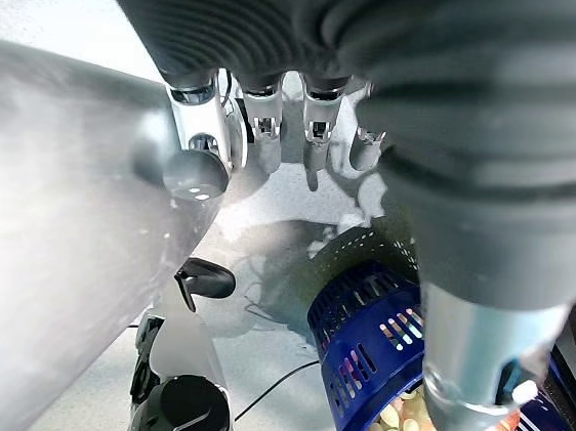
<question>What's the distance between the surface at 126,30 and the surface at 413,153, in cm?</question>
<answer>Somewhere around 61.7 centimeters.</answer>
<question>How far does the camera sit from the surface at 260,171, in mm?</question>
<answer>Estimated at 626 millimeters.</answer>
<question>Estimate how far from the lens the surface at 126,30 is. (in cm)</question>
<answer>Around 53.5 centimeters.</answer>
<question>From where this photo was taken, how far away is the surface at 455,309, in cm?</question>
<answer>It's about 6.7 centimeters away.</answer>
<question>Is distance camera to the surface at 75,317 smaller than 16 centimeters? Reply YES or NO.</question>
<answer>YES</answer>
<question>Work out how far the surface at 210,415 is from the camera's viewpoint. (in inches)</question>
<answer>That's 11.5 inches.</answer>
